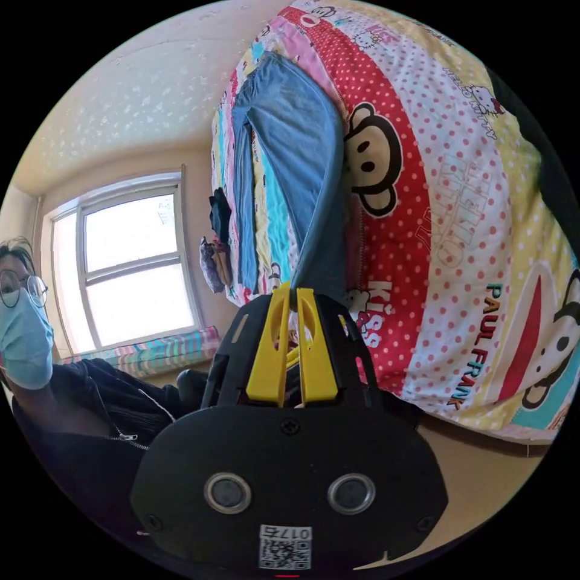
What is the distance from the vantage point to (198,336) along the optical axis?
4.991 feet

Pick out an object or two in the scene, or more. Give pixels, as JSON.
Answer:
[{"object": "denim", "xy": [296, 150]}]

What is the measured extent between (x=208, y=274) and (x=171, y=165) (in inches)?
53.28

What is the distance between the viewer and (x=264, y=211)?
18.69 inches

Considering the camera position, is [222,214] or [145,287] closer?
[222,214]

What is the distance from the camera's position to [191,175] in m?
1.258

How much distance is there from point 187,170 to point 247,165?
4.551 ft

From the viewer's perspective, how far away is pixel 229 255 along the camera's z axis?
94.0cm

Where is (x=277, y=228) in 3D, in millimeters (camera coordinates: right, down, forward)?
(-37, -186, 435)

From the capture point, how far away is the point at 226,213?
2.708ft

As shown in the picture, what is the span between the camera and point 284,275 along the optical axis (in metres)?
0.454

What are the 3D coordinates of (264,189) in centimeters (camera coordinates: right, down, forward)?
(-7.9, -32.6, 44.7)

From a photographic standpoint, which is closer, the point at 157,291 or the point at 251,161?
the point at 251,161

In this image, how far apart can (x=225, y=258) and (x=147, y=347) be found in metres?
1.277

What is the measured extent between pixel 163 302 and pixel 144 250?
0.588 m

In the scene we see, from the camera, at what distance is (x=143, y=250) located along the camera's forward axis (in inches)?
51.21

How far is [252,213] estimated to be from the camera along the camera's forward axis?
1.747 feet
